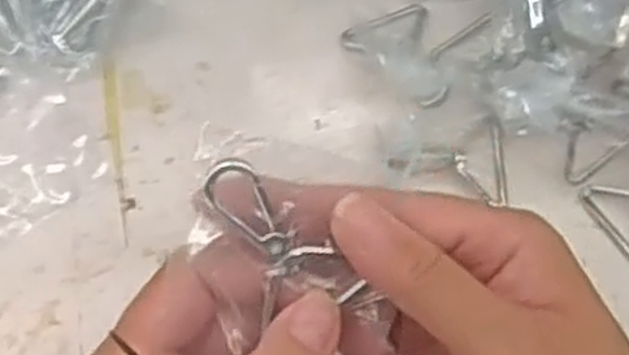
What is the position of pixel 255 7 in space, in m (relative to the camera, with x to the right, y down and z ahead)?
(-0.031, -0.090, 0.470)

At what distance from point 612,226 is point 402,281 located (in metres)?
0.19

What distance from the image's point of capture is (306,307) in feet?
0.97

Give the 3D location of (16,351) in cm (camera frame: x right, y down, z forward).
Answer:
(-13.0, 7.6, 38.9)

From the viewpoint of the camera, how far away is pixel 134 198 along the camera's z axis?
1.384 feet

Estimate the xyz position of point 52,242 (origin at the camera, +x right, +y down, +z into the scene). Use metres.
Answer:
(-0.122, 0.030, 0.411)

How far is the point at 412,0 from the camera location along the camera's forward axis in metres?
0.48

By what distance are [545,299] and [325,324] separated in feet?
0.22

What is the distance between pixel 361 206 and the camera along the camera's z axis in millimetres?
291

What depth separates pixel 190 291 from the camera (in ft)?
0.98

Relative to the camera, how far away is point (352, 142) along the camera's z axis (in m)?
0.44

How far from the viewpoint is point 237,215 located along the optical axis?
29.3 cm

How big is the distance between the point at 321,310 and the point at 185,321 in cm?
4.5

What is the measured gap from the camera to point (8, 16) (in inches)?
16.90

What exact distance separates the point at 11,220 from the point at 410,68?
202 mm

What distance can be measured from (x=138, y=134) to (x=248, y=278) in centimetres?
15.4

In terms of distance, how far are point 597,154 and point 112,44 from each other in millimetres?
240

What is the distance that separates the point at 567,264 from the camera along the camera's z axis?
0.30m
